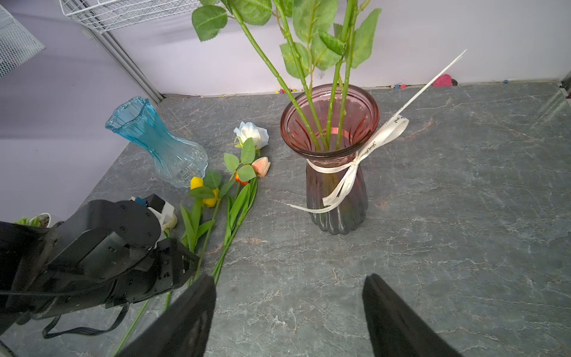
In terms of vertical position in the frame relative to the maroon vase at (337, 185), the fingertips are further down.
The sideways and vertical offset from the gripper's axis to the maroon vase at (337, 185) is 5.7 cm right and 2.8 cm down.
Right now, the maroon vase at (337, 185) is 15.4 cm from the gripper tips.
